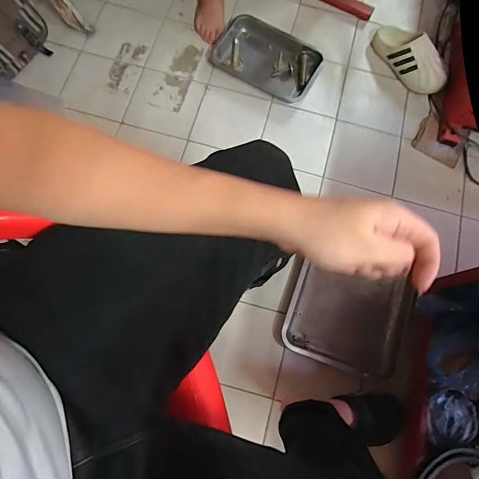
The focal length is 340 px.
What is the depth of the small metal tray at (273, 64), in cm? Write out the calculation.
Endpoints: (220, 35), (313, 82)
True size ≈ 30.9 cm
Size in pixels = √((313 − 220)² + (82 − 35)²) = 104 px
Distance = focal length × true size / size in pixels = 340 × 30.9 / 104 = 101.0 cm
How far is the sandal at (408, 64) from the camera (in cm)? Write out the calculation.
Endpoints: (381, 26), (438, 91)
True size ≈ 25.3 cm
Size in pixels = √((438 − 381)² + (91 − 26)²) = 86 px
Distance = focal length × true size / size in pixels = 340 × 25.3 / 86 = 100.0 cm
